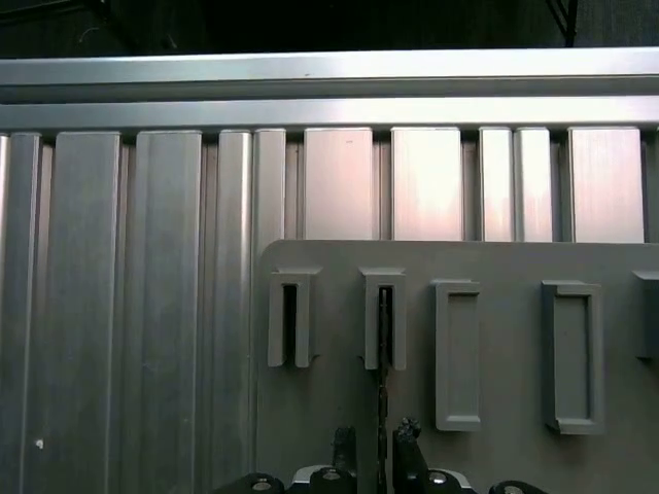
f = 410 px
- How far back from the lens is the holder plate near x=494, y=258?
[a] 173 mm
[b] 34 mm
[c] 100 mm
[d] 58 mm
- a
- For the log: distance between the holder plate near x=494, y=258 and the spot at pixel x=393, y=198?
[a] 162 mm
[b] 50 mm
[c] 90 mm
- b
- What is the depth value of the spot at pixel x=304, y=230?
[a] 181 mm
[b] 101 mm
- a
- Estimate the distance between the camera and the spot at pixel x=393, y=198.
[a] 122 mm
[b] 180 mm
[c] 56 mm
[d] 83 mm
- b
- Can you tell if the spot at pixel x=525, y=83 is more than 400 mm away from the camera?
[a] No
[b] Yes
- a
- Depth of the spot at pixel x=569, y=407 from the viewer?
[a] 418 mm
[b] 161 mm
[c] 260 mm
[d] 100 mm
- b
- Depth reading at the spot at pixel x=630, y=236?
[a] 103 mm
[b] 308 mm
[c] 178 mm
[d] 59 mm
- c
